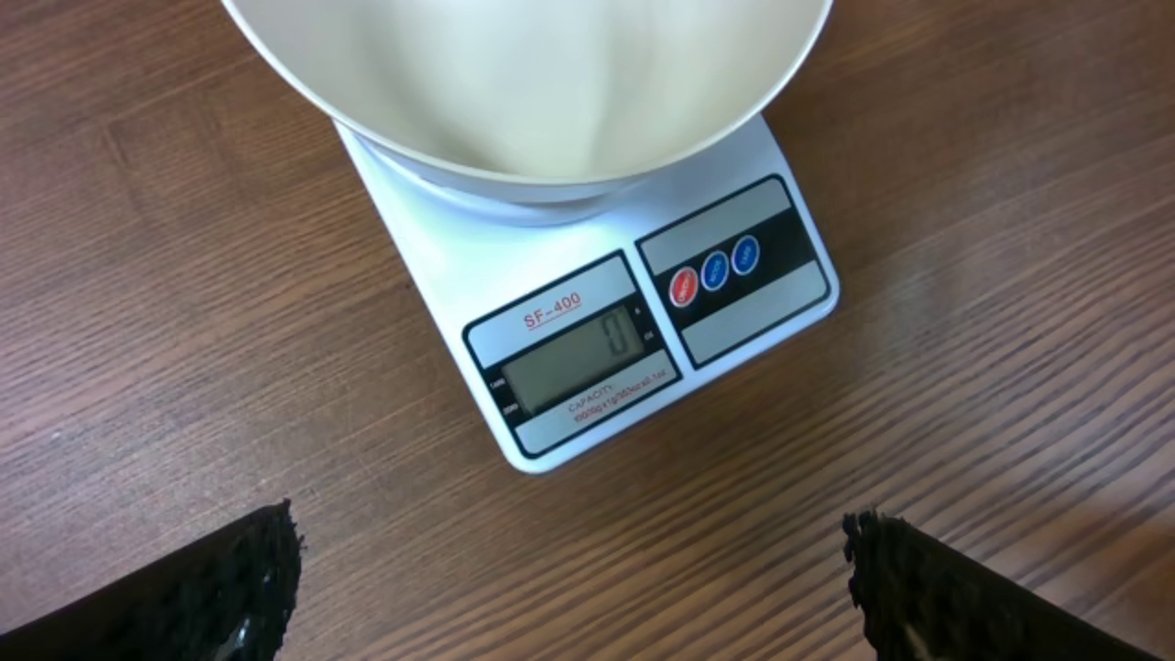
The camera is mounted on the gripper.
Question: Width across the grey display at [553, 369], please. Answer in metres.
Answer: Approx. 0.021m

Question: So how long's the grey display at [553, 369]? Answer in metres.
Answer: Approx. 0.051m

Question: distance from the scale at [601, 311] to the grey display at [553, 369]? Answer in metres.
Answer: Approx. 0.028m

